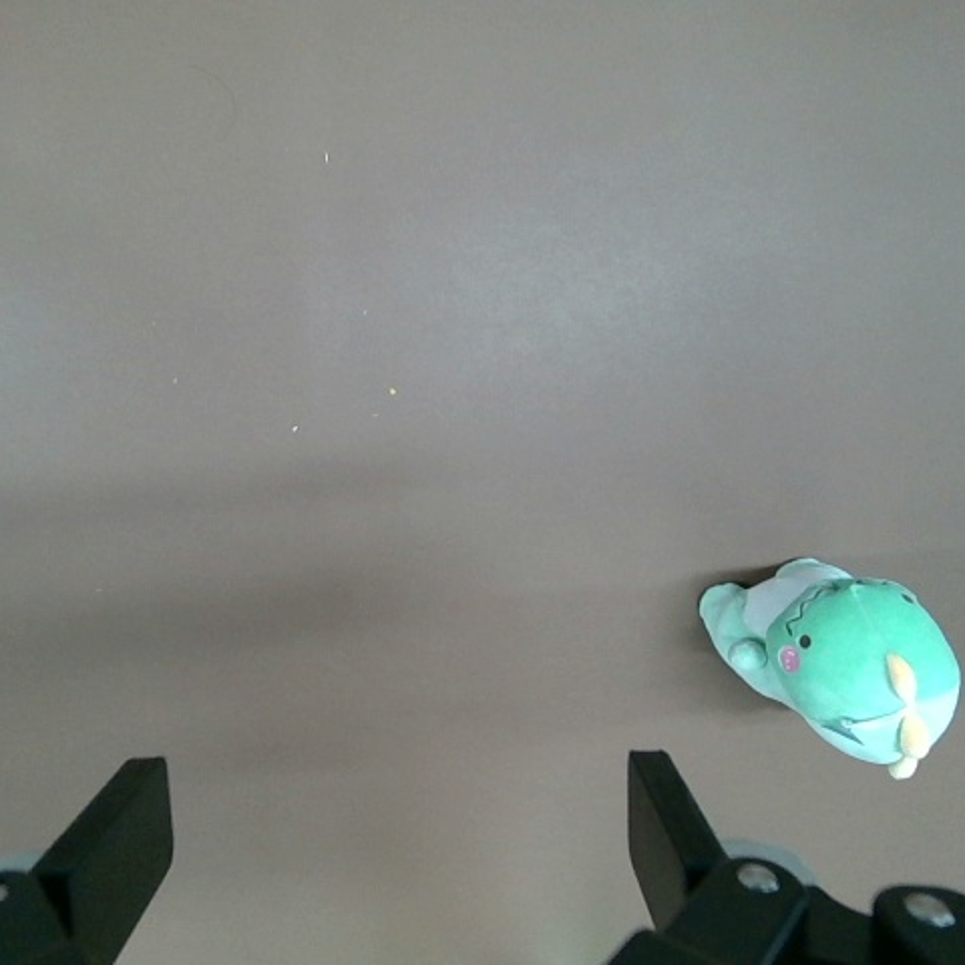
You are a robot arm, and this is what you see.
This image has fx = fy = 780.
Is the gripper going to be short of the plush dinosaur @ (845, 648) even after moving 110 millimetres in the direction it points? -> Yep.
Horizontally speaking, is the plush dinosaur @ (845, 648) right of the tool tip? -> Yep.
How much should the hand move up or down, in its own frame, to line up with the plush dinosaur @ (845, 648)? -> Down by 67 millimetres.
